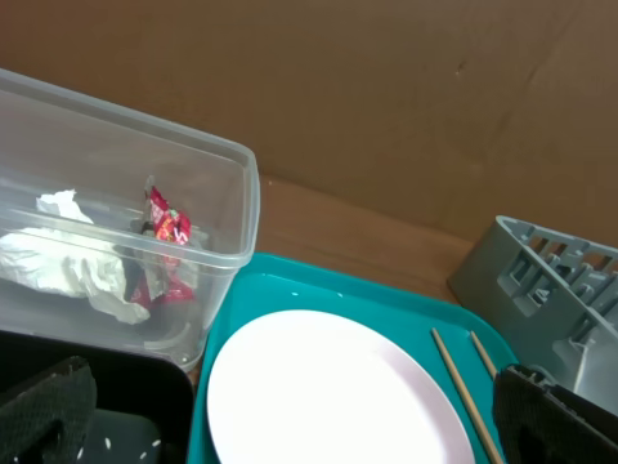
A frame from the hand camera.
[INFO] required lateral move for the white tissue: left
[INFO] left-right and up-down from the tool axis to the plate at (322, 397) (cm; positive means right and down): 2, 16
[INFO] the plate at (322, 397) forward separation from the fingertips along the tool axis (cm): 15
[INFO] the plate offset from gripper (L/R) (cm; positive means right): 2
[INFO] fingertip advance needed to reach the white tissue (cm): 17
